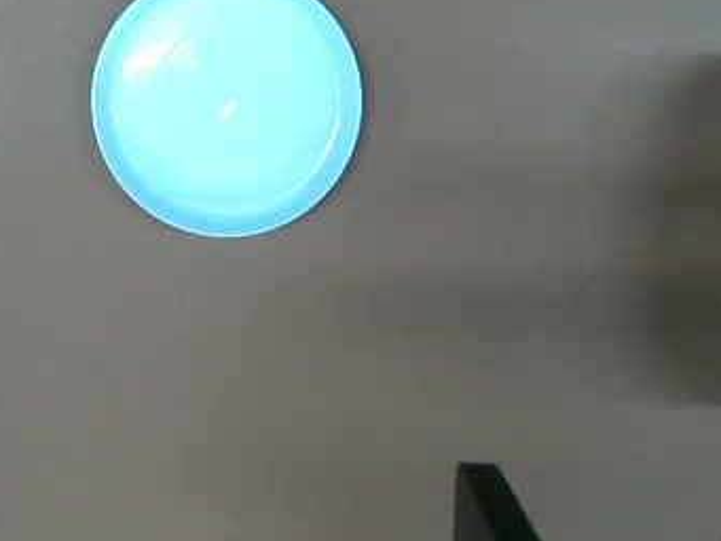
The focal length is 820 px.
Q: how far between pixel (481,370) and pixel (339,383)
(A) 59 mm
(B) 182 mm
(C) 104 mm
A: (C)
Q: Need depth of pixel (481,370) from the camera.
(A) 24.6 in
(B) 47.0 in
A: (A)
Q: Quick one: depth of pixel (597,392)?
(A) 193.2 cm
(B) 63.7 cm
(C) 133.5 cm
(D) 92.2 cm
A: (B)
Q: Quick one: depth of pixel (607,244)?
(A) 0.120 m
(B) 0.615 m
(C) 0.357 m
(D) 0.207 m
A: (B)
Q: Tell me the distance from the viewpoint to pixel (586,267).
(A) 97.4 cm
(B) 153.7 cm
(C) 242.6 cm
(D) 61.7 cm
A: (D)
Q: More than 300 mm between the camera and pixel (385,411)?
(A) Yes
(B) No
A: (A)
